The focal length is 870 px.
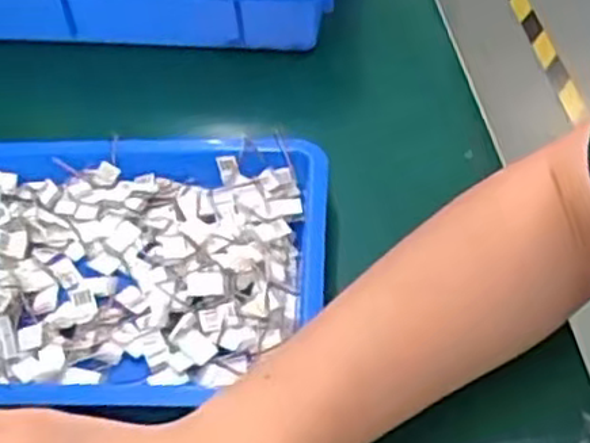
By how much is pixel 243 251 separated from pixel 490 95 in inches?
61.19

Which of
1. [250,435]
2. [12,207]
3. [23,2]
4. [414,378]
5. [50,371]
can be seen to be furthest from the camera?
[23,2]

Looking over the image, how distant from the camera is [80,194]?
49.6 centimetres

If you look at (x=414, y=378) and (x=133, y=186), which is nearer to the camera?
(x=414, y=378)

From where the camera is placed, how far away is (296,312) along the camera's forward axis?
0.439 meters

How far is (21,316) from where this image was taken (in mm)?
442

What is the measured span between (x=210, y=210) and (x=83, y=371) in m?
0.116

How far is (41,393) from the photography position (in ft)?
1.312

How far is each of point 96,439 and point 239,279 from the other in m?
0.136

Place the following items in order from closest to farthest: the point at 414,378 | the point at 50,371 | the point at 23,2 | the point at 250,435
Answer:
the point at 250,435 → the point at 414,378 → the point at 50,371 → the point at 23,2

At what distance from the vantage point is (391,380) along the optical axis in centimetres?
35.3

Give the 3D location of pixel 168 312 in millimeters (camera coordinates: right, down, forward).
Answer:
(-62, 44, 434)

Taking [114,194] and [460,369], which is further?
[114,194]

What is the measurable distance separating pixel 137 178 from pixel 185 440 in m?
0.213

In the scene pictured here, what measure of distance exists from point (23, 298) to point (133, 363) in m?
0.072

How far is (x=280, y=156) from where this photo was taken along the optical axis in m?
0.498

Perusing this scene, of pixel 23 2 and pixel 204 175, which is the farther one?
pixel 23 2

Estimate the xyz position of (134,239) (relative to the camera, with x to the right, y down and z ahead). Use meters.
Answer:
(-0.087, 0.009, 0.474)

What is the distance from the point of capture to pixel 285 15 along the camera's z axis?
1.872ft

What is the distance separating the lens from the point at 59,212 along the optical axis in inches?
19.31

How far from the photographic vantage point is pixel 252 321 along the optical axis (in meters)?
0.429

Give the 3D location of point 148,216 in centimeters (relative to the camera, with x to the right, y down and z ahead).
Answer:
(-8.1, -0.3, 48.1)

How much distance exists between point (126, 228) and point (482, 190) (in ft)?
0.629
